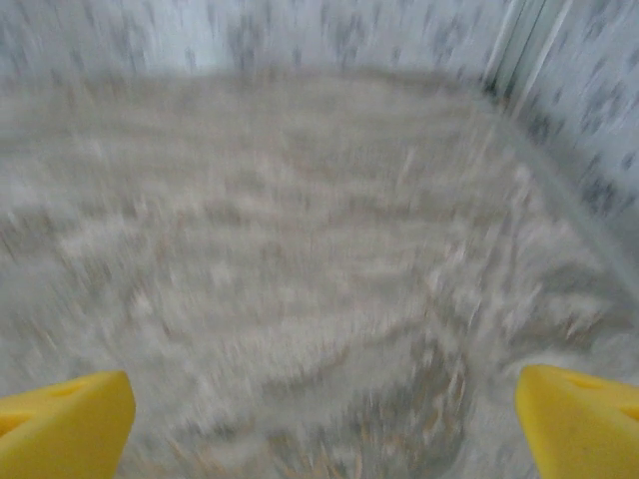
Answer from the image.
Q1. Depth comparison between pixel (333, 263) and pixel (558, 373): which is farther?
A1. pixel (333, 263)

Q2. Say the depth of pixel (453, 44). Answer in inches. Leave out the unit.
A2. 17.7

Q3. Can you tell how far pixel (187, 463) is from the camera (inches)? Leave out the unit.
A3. 7.2

